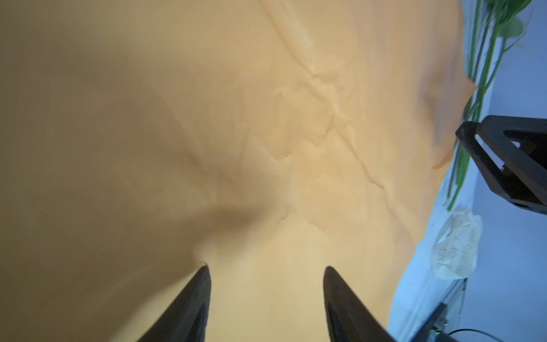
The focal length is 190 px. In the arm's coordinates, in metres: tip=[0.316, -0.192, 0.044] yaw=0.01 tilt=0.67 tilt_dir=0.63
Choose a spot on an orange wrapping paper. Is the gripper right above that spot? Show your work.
Orange wrapping paper: pixel (177, 118)
Going straight down, the gripper lands at: (243, 255)
Offset right in the image ≈ -0.034 m
Offset up in the image ≈ 0.072 m
Image right, in the arm's axes = (cos(yaw), sin(yaw)) = (cos(0.01), sin(0.01)) = (1.000, 0.010)
Image up, in the arm's axes = (-sin(yaw), cos(yaw)) = (-0.010, 1.000)
Move = offset right × image right + offset up × image up = -0.034 × (1.000, 0.010) + 0.072 × (-0.010, 1.000) = (-0.035, 0.072) m
New position = tip + move = (0.316, -0.192) + (-0.035, 0.072) = (0.281, -0.120) m
Length of the move = √((-0.035)² + 0.072²) = 0.080 m
Lined up (within 0.02 m)? 0.080 ≥ 0.02, so no
